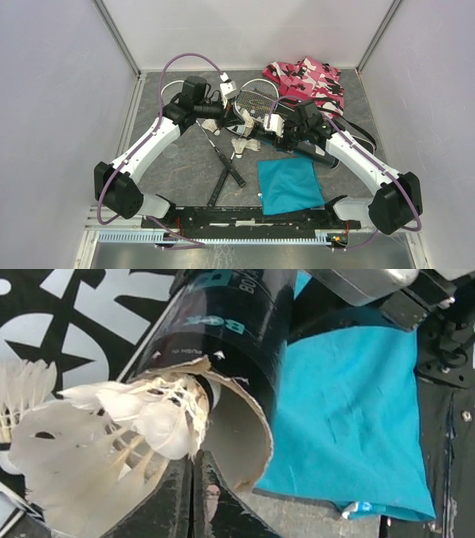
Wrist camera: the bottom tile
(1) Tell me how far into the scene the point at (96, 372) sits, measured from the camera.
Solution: Roughly 38.5 centimeters.
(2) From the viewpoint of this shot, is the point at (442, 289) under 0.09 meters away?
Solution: no
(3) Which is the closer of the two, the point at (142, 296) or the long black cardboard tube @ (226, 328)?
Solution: It's the long black cardboard tube @ (226, 328).
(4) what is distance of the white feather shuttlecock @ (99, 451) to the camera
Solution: Looks like 14.2 centimeters.
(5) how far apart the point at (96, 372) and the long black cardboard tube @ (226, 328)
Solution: It's about 22.7 centimeters.
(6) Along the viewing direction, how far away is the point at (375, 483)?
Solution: The camera is 40.9 centimeters from the point at (375, 483).
